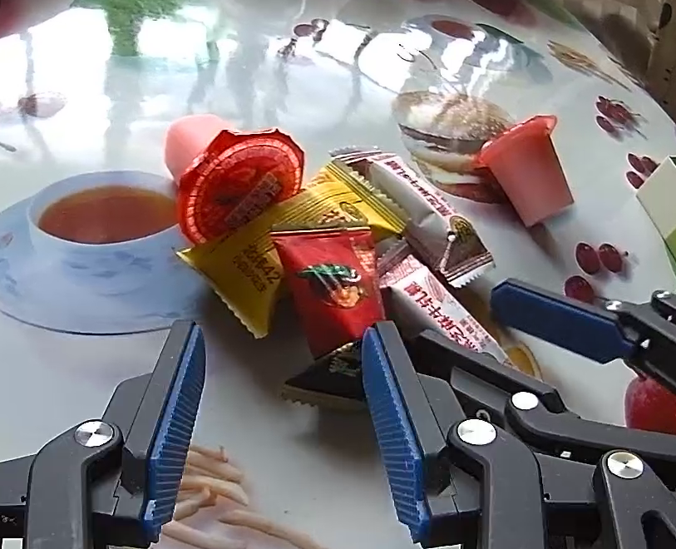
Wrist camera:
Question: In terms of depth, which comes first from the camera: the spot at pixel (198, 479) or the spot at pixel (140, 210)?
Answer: Weighing the spot at pixel (198, 479) against the spot at pixel (140, 210) for camera distance, the nearer is the spot at pixel (198, 479).

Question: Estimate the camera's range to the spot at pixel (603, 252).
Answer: In this image, the depth of the spot at pixel (603, 252) is roughly 0.247 meters.

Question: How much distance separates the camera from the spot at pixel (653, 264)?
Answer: From the lens, the spot at pixel (653, 264) is about 0.258 meters away.

